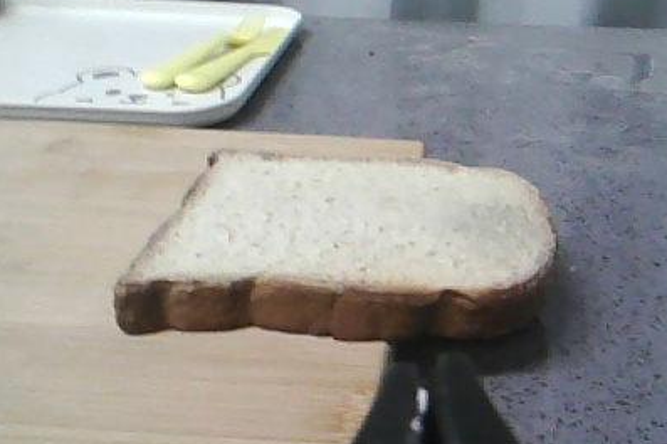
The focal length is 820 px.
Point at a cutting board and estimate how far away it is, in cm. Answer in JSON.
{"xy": [34, 416], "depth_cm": 22.3}
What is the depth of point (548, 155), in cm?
44.5
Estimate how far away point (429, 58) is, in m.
0.62
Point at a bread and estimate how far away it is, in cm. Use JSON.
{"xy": [351, 249], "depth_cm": 27.6}
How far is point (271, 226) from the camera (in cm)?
28.9
